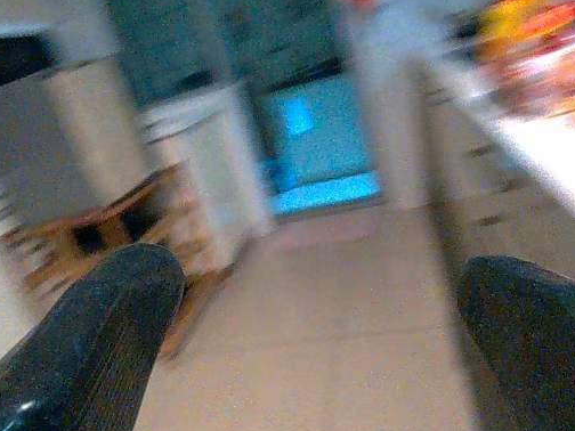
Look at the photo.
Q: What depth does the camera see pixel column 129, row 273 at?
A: 8.0 cm
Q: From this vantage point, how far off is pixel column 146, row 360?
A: 8.3 cm
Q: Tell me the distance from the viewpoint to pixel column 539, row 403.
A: 7.6 cm
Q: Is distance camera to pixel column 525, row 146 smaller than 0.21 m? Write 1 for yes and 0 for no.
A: 0
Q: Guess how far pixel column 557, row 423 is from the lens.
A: 7.1 cm
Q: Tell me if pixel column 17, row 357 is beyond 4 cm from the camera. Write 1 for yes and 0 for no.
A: 1
